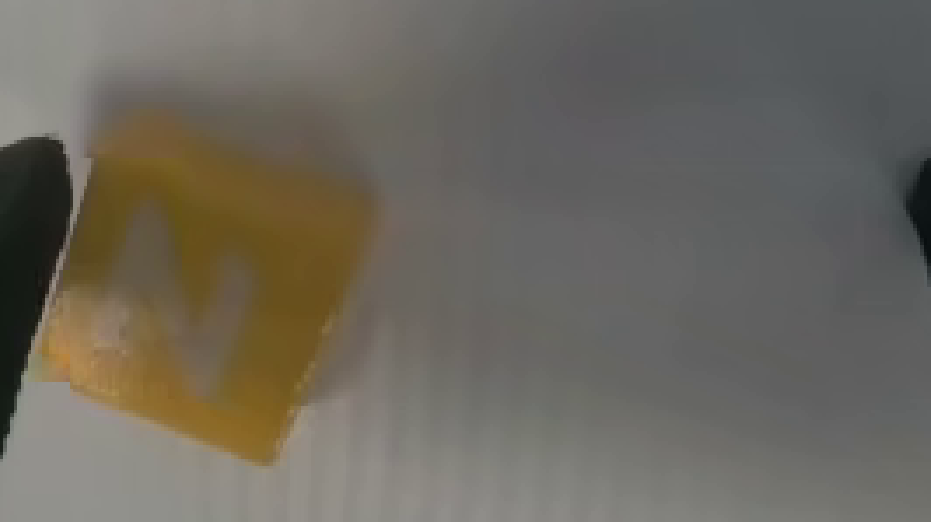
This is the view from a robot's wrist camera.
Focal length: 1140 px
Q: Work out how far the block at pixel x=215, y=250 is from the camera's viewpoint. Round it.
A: It's 0.12 meters away.
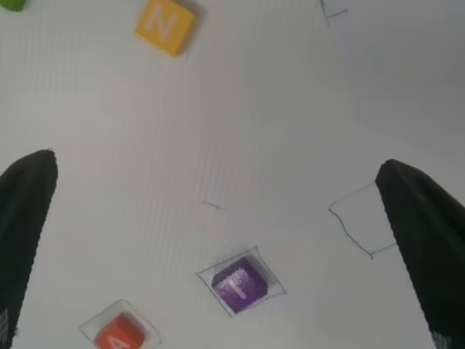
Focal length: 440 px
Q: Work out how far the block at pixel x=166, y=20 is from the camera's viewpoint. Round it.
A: It's 0.27 meters away.
